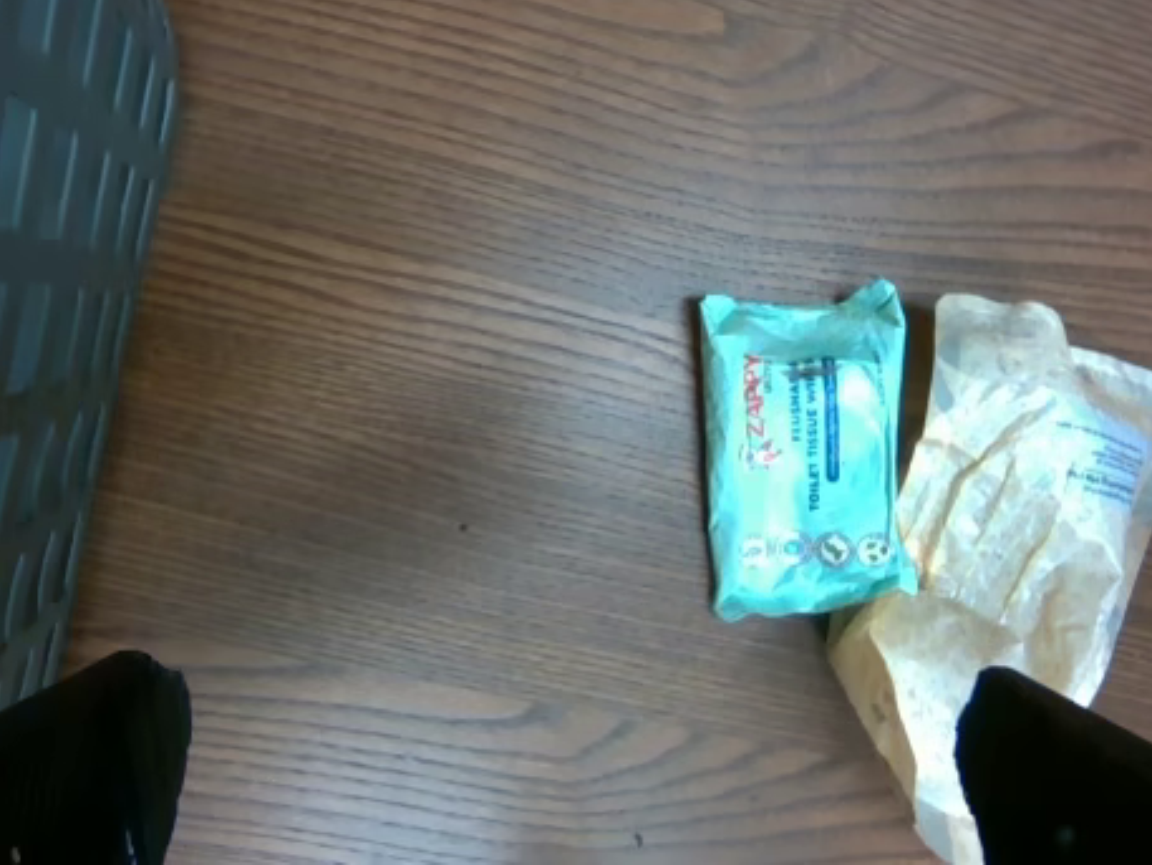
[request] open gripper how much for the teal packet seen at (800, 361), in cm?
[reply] around 7 centimeters
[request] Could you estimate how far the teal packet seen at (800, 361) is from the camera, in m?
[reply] around 0.31 meters
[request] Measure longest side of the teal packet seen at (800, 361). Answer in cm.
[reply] around 12 centimeters
